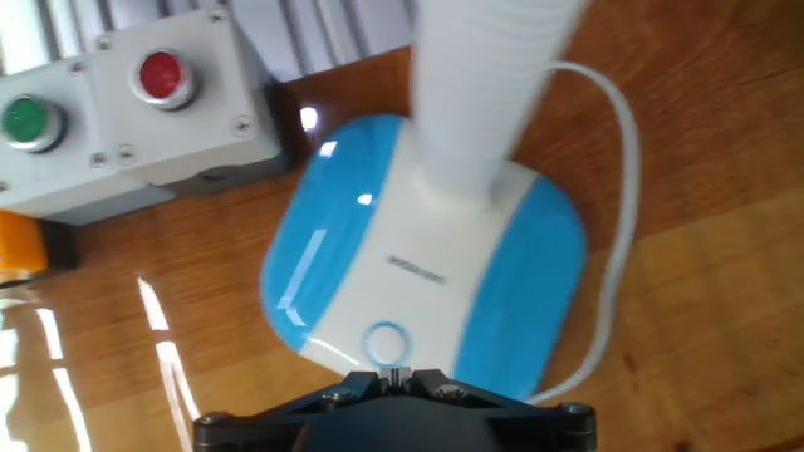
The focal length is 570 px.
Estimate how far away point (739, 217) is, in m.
0.350
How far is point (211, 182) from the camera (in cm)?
33.5
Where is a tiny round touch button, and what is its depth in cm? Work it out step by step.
Location: (386, 340)
Opposite edges: (364, 344), (408, 344)
Size in the image = 408 − 364 = 44 px
Real size ≈ 2.5 cm
Distance from the camera = focal length × real size / size in the image = 570 × 2.5 / 44 = 32.4 cm
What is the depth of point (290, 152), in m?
0.363
